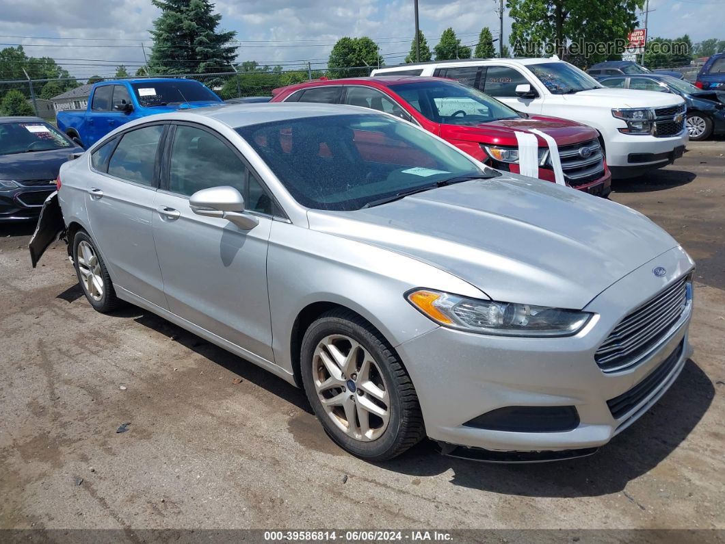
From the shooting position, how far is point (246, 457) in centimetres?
327

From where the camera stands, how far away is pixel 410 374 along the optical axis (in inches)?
107

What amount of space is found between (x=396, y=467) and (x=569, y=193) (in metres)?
1.93

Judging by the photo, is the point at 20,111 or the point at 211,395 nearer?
the point at 211,395

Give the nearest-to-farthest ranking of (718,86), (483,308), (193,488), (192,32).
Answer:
(483,308) < (193,488) < (718,86) < (192,32)

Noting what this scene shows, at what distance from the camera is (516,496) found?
9.29ft

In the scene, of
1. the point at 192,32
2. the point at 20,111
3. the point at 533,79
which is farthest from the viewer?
the point at 192,32

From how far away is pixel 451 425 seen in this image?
2.68 m

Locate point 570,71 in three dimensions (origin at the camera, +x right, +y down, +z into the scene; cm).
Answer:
(342, -329, 1028)

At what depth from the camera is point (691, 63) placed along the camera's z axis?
6669 centimetres

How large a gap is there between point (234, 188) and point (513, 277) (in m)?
1.69

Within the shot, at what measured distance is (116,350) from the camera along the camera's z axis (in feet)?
15.5

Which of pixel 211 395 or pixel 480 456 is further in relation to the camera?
pixel 211 395

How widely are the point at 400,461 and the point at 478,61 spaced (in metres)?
8.25

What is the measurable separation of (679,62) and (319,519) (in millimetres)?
78113

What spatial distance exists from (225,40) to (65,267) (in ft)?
97.9

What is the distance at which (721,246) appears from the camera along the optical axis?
620 centimetres

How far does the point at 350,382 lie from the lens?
3037mm

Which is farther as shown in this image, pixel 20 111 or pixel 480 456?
pixel 20 111

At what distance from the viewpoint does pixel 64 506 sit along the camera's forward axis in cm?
299

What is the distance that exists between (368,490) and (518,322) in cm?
109

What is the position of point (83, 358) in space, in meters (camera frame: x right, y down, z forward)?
(-2.06, 0.64, 4.64)

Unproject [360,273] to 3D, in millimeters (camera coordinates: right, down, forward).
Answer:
(-11, 6, 2861)
